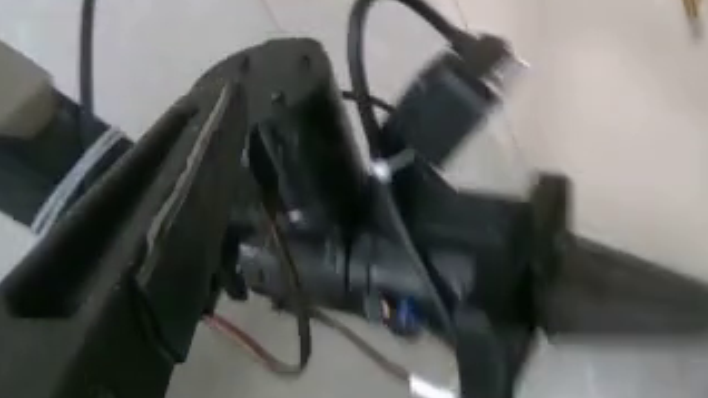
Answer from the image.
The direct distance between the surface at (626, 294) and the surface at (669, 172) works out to 607 millimeters.
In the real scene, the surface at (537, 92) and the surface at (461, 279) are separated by 650 millimeters, point to point.
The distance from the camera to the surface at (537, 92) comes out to 891 millimeters.
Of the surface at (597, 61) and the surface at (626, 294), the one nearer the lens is the surface at (626, 294).
